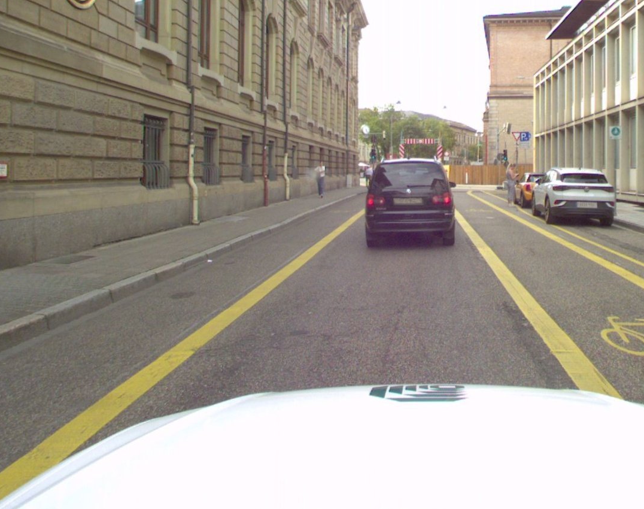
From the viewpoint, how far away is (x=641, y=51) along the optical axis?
2015 centimetres

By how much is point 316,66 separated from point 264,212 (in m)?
16.5

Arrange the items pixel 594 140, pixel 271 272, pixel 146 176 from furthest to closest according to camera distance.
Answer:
pixel 594 140
pixel 146 176
pixel 271 272

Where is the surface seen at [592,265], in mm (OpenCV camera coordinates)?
(4346, 195, 8870)

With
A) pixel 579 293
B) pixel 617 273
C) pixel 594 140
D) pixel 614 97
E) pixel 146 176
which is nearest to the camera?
pixel 579 293

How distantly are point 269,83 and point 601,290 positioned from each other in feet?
64.6

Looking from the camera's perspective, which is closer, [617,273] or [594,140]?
[617,273]

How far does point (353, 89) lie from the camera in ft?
158

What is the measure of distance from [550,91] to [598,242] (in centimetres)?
2925

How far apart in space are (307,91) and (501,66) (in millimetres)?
37420

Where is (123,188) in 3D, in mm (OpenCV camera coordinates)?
(-3772, -1339, 11984)

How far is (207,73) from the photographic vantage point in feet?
53.0

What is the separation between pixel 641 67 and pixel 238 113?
15.3 meters

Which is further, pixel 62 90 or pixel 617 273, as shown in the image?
pixel 62 90

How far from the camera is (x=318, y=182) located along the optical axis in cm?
3322

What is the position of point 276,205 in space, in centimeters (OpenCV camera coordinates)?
(-161, -187, 2238)

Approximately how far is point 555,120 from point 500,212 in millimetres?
20113

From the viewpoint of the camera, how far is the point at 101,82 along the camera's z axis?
10984 millimetres

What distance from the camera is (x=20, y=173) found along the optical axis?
29.8 ft

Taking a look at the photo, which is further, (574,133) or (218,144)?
(574,133)

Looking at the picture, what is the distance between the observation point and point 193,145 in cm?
1509

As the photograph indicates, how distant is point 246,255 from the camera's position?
443 inches

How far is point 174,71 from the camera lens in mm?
14190
